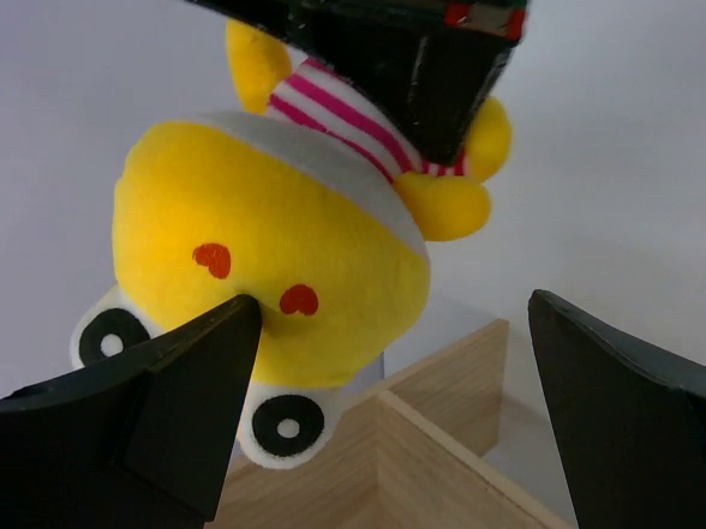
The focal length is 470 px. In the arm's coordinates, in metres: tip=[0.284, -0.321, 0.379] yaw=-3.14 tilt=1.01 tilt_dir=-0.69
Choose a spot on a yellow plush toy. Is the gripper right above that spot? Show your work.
Yellow plush toy: pixel (294, 202)
Going straight down, the gripper lands at: (393, 302)
Error right in the image ≈ -0.017 m
Error up in the image ≈ 0.033 m
Image right, in the arm's axes = (cos(yaw), sin(yaw)) = (cos(-3.14), sin(-3.14)) = (-1.000, -0.002)
Image up, in the arm's axes = (-sin(yaw), cos(yaw)) = (0.002, -1.000)
Move = error right × image right + error up × image up = -0.017 × (-1.000, -0.002) + 0.033 × (0.002, -1.000) = (0.017, -0.033) m
Target = tip + move = (0.284, -0.321) + (0.017, -0.033) = (0.301, -0.354) m
Length of the move = √(0.017² + (-0.033)²) = 0.037 m
Lined up (within 0.02 m)? 0.037 ≥ 0.02, so no
